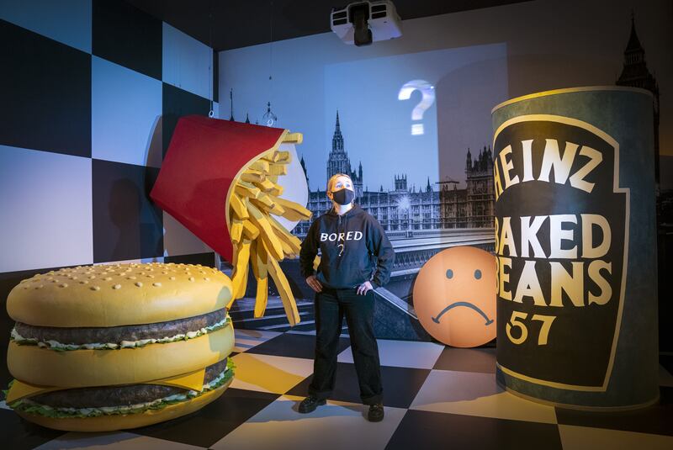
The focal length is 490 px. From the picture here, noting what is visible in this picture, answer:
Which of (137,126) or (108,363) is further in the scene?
(137,126)

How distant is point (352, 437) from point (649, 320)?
168cm

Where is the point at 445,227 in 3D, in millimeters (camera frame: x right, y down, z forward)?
(860, 20, 3850)

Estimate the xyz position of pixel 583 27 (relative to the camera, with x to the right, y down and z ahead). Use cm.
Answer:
(177, -142, 350)

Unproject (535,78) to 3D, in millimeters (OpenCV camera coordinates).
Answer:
(1471, -1083, 3605)

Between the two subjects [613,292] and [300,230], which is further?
[300,230]

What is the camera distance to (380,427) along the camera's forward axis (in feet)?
7.31

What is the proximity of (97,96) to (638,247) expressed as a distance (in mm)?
3409

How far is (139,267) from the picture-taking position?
101 inches

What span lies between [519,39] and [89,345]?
11.3 feet

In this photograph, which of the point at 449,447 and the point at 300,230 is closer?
the point at 449,447

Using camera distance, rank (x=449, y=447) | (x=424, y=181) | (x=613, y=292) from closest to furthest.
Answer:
(x=449, y=447), (x=613, y=292), (x=424, y=181)

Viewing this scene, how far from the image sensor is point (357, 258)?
2.43 m

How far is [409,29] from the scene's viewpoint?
3.96 metres

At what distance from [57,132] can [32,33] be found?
58 cm

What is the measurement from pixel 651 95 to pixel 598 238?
836 millimetres

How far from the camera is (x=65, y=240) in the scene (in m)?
3.04

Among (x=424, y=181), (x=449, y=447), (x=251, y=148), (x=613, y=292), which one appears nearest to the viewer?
(x=449, y=447)

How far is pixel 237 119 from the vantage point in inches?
179

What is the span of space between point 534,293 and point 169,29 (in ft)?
11.2

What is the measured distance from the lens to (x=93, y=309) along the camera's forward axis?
2.07m

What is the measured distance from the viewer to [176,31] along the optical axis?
404 centimetres

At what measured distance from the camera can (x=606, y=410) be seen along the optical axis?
2.46 m
